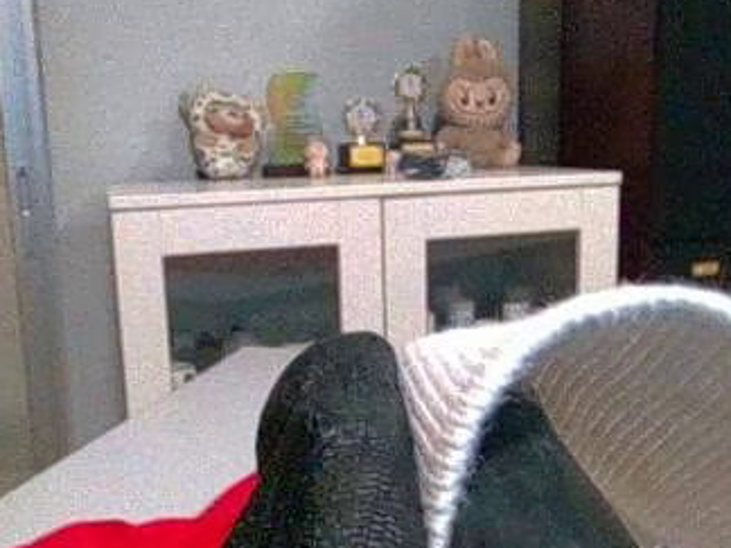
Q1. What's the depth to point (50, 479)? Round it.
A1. 71 centimetres

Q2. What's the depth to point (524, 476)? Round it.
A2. 7 centimetres

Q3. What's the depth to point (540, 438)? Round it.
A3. 7 centimetres

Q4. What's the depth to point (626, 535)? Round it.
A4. 6 centimetres

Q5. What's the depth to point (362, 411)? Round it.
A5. 7 centimetres

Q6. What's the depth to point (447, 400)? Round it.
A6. 7 centimetres

